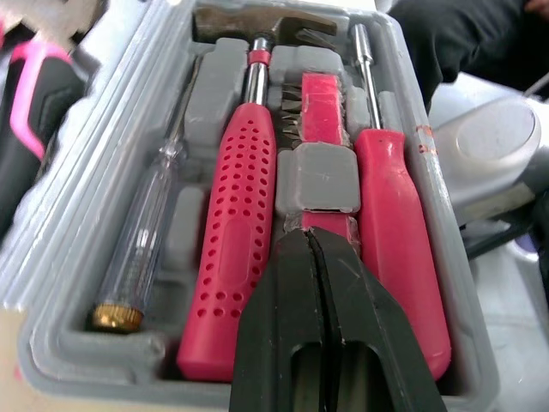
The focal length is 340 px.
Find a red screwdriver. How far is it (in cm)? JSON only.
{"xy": [395, 223], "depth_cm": 10.3}
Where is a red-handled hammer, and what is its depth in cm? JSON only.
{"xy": [239, 232], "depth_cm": 9.4}
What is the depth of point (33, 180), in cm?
10.0
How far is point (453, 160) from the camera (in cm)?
27.5
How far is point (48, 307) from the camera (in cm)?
7.5
